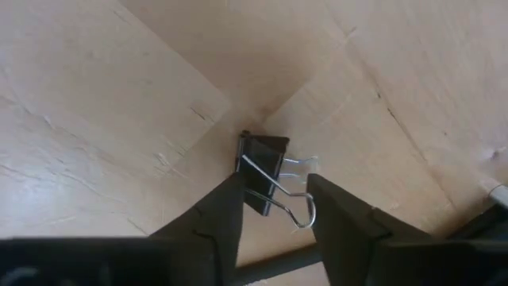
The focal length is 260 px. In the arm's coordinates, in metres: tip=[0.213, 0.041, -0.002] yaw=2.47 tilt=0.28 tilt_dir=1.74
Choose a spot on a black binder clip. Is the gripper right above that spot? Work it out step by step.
Black binder clip: pixel (262, 149)
Spot straight below the gripper: (278, 186)
Gap right in the picture ≈ -0.007 m
Gap up in the picture ≈ 0.016 m
Picture right, in the arm's axes = (cos(yaw), sin(yaw)) = (cos(2.47), sin(2.47)) = (-0.783, 0.622)
Picture up, in the arm's axes = (-sin(yaw), cos(yaw)) = (-0.622, -0.783)
Move = gap right × picture right + gap up × picture up = -0.007 × (-0.783, 0.622) + 0.016 × (-0.622, -0.783) = (-0.004, -0.017) m
Target = tip + move = (0.213, 0.041) + (-0.004, -0.017) = (0.209, 0.024) m
Distance to move = √((-0.004)² + (-0.017)²) = 0.017 m
Lined up (within 0.02 m)? 0.017 < 0.02, so yes
